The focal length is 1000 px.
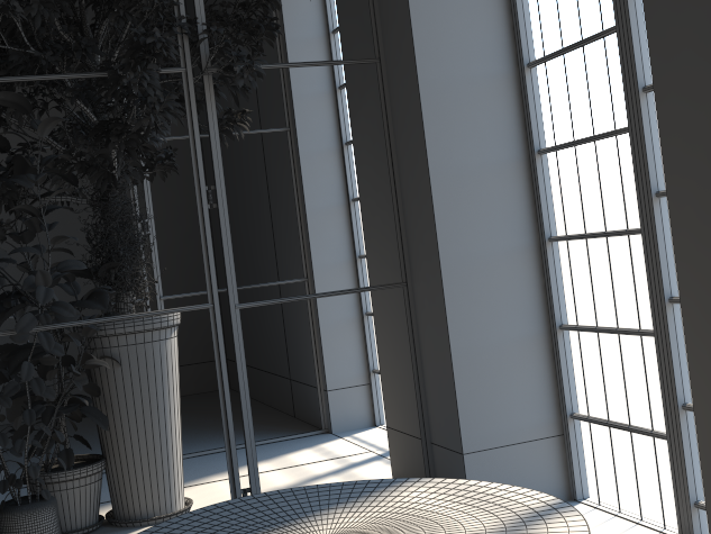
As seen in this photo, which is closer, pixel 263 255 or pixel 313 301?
pixel 313 301

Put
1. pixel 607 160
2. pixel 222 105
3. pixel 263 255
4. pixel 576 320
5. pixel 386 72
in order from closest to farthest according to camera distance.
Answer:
pixel 607 160, pixel 576 320, pixel 386 72, pixel 263 255, pixel 222 105

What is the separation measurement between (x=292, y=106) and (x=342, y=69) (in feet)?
1.49

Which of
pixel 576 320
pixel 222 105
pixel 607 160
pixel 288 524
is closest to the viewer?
pixel 288 524

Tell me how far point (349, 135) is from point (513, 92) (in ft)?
8.54

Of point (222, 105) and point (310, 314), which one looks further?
point (222, 105)

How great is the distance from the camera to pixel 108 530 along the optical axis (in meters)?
5.30

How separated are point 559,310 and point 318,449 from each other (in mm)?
2565

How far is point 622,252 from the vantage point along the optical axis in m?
4.25

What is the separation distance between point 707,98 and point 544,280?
82.8 inches

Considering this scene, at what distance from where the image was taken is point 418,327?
16.4 ft

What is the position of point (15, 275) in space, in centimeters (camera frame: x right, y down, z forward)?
(-340, 9, 992)

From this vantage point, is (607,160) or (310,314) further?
(310,314)

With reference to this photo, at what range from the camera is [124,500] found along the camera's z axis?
5.33 meters

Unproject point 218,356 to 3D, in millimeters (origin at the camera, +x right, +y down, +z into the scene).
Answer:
(-644, 421, 4687)

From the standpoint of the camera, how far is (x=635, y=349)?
4258 mm

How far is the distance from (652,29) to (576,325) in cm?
195

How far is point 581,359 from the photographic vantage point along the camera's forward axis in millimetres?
4665

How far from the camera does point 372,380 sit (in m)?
7.37

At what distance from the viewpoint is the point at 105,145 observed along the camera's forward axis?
4.97m

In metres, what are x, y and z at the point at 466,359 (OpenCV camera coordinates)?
(0.52, 0.43, 4.69)

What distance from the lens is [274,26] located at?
5.51m

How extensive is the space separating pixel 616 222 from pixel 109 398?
277 centimetres
